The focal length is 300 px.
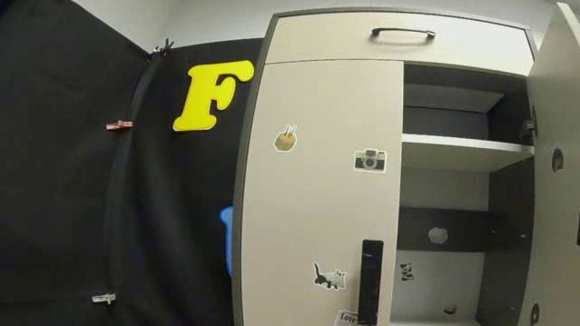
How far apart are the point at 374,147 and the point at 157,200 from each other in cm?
83.8

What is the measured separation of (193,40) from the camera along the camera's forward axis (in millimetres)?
1290

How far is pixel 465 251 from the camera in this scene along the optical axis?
1.975 ft

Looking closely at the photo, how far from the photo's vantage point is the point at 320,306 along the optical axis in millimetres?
410

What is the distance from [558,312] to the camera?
19.7 cm

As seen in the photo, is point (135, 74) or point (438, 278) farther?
point (135, 74)

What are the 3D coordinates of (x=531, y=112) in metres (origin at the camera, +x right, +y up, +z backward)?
(0.402, 0.124, -0.370)

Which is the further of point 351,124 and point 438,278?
point 438,278

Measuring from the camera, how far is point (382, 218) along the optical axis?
40.9 centimetres

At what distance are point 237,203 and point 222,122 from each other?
591 mm

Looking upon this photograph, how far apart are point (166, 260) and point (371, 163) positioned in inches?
33.65

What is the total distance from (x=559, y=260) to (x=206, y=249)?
95.2 cm

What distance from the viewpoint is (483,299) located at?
527mm

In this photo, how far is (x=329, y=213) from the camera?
0.44 metres

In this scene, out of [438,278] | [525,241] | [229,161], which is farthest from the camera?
[229,161]

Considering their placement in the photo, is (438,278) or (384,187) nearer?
(384,187)

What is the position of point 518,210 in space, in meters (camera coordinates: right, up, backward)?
(0.429, -0.087, -0.419)

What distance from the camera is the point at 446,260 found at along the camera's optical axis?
0.61 m

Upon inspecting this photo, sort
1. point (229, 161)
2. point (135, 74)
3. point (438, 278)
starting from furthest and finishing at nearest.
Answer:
1. point (135, 74)
2. point (229, 161)
3. point (438, 278)

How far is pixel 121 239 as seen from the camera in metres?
0.95

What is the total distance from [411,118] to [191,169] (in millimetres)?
731

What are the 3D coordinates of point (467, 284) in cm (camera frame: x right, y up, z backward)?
(44.9, -34.9, -58.0)

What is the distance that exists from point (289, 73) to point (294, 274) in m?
0.40
